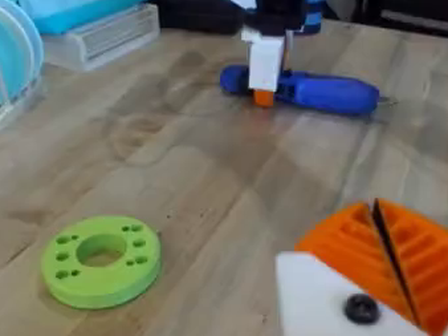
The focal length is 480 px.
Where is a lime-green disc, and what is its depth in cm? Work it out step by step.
Location: (101, 263)
Edges: (41, 262), (159, 262)
Size in pixels = 159 - 41 = 118 px
Real size: about 8.9 cm
Depth = focal length * real size / size in pixels = 480 * 8.9 / 118 = 36.2 cm
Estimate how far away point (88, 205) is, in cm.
45.7
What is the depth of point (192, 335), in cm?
34.4
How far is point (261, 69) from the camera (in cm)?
59.1
